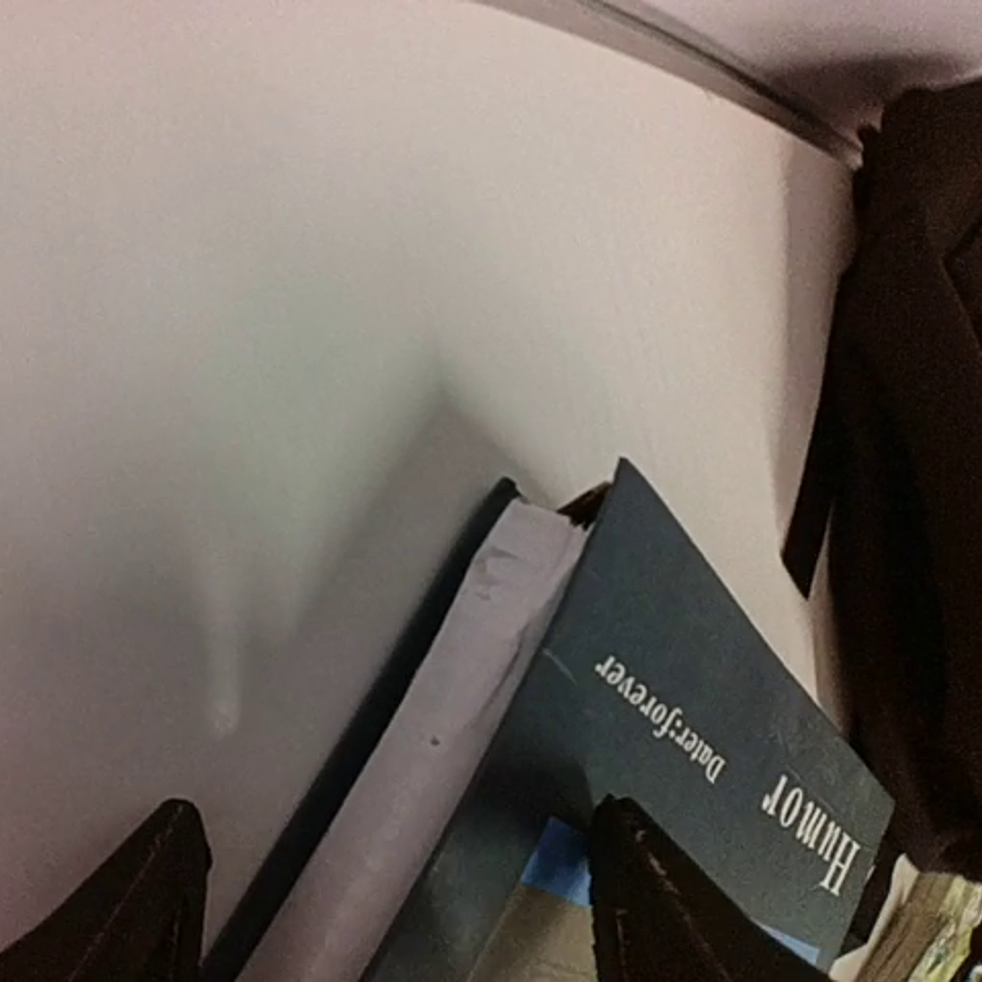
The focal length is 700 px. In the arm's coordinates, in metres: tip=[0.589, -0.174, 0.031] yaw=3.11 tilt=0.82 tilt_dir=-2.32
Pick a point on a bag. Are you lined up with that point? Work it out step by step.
Bag: at (956, 471)
Spot straight below the gripper: (408, 830)
Gap right in the picture: about 0.195 m
Gap up in the picture: about 0.064 m
Picture right, in the arm's axes = (cos(yaw), sin(yaw)) = (cos(3.11), sin(3.11)) = (-1.000, 0.032)
Picture up, in the arm's axes = (-sin(yaw), cos(yaw)) = (-0.032, -1.000)
Move = gap right * picture right + gap up * picture up = 0.195 * (-1.000, 0.032) + 0.064 * (-0.032, -1.000) = (-0.197, -0.058) m
Target = tip + move = (0.589, -0.174) + (-0.197, -0.058) = (0.392, -0.232) m
Length of the move = sqrt((-0.197)^2 + (-0.058)^2) = 0.205 m
Lined up (within 0.02 m)? 0.205 >= 0.02, so no
